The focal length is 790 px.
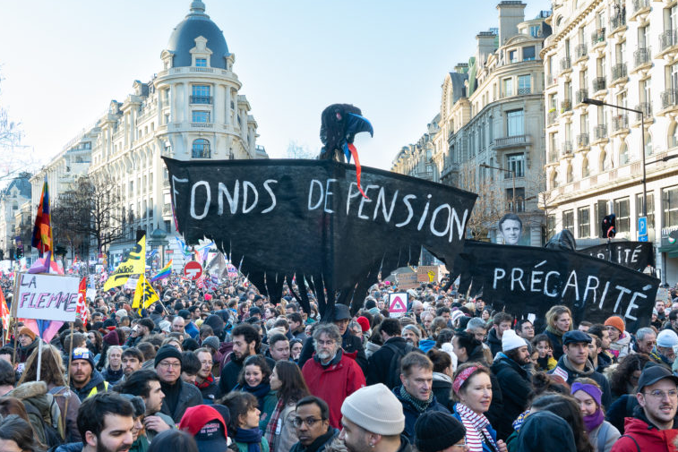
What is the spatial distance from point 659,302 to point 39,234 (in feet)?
42.1

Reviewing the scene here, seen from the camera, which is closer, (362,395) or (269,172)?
(362,395)

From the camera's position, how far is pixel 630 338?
952 centimetres

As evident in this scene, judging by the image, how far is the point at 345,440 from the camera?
3.37 m

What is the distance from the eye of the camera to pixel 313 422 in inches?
163

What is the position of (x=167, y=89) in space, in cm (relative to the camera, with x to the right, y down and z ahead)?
(-1650, -1321, 7520)

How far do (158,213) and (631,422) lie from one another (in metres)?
75.7

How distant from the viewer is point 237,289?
29874 millimetres

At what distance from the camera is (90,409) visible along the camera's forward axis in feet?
11.3

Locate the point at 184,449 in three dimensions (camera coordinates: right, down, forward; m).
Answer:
(-0.58, 0.85, 2.95)

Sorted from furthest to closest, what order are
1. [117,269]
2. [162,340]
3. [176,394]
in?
[117,269], [162,340], [176,394]

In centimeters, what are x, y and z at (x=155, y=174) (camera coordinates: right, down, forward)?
(-1833, -510, 7788)

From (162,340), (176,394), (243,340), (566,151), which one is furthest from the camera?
(566,151)

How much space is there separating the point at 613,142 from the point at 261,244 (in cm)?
4061

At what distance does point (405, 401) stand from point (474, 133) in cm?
6885

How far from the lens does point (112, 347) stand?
7.45 m

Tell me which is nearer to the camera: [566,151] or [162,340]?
[162,340]

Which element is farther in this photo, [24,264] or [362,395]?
[24,264]

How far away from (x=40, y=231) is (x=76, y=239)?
72889 millimetres

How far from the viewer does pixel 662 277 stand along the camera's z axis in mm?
38640

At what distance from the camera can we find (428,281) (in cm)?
2809

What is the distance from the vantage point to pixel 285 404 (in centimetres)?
516

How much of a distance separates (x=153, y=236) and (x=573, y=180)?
26.4m
